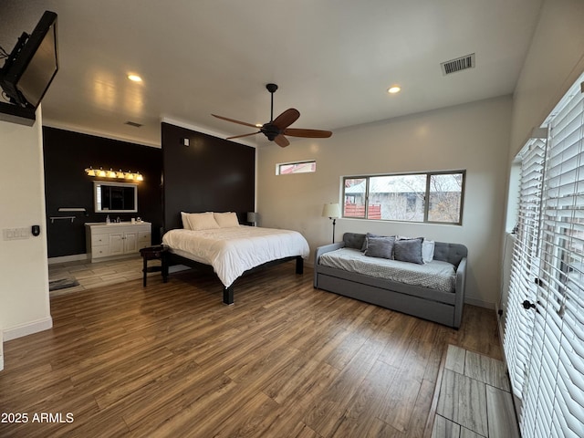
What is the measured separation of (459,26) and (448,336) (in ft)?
9.93

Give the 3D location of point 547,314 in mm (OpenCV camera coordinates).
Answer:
(1265, 473, 1147)

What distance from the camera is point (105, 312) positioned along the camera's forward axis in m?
2.90

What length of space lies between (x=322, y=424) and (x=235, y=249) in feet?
7.50

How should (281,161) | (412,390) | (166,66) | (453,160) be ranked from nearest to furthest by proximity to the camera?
(412,390) → (166,66) → (453,160) → (281,161)

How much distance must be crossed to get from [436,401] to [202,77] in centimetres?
401

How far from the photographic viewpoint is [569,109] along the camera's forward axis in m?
1.14

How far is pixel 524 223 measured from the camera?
6.48ft

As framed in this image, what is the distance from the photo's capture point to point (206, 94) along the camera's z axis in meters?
3.38

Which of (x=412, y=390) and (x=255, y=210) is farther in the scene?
(x=255, y=210)

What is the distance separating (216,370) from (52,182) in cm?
570

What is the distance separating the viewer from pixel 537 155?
175 cm

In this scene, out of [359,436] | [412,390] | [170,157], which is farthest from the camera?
[170,157]

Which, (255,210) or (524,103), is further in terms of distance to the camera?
(255,210)

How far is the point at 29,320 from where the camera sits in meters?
2.42

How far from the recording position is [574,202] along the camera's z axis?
38.8 inches

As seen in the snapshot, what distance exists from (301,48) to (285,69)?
401 millimetres

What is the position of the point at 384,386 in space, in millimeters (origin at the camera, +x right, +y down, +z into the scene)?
(736, 1331, 1838)

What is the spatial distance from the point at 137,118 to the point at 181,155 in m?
1.02

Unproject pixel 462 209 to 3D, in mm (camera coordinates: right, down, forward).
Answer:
(2606, -147, 3541)

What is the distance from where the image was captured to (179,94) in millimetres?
3416

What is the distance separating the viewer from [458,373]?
1.99 m
